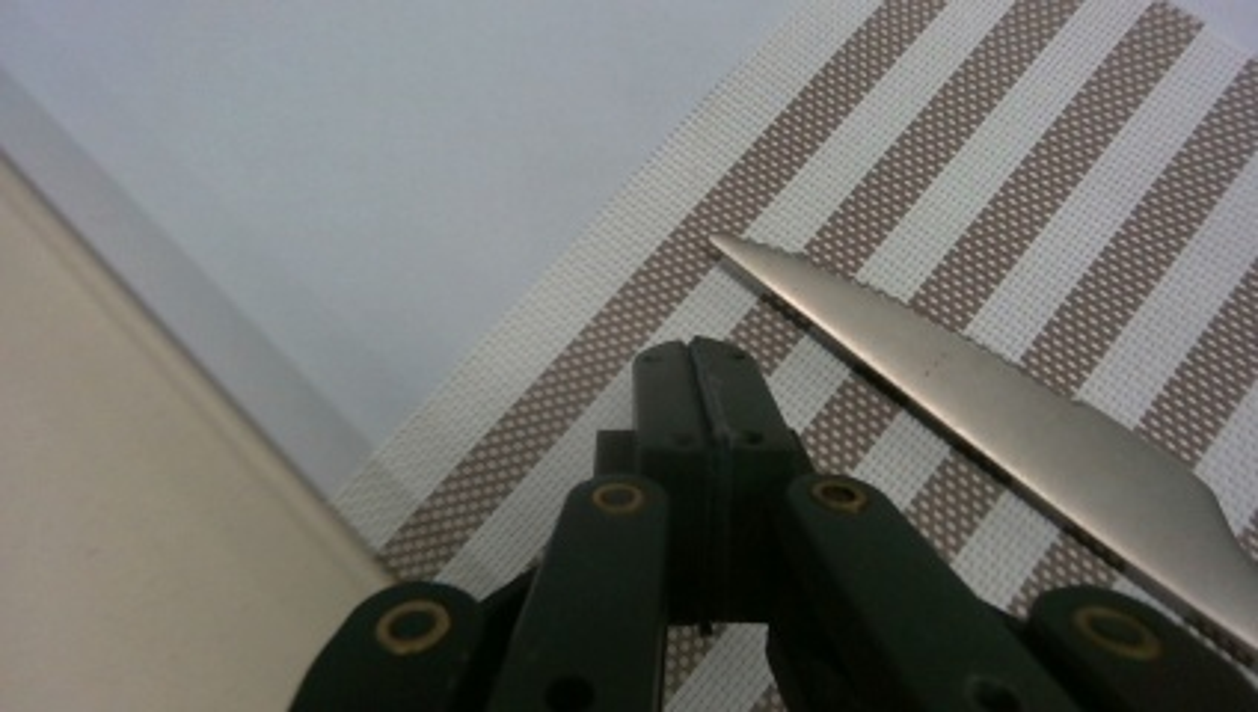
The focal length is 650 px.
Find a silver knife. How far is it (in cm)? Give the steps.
Position in the image: (1013, 416)
Opposite edges: (973, 461), (1036, 378)
Size in pixels = sqrt((1036 - 973)^2 + (461 - 378)^2) = 104 px
Physical size ≈ 2.0 cm
Depth = focal length * physical size / size in pixels = 650 * 2.0 / 104 = 12.5 cm
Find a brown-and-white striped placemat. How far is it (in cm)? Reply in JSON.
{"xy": [953, 164], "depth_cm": 13.2}
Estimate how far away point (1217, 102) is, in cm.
13.2
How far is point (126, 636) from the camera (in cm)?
11.5
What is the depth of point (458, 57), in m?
0.146
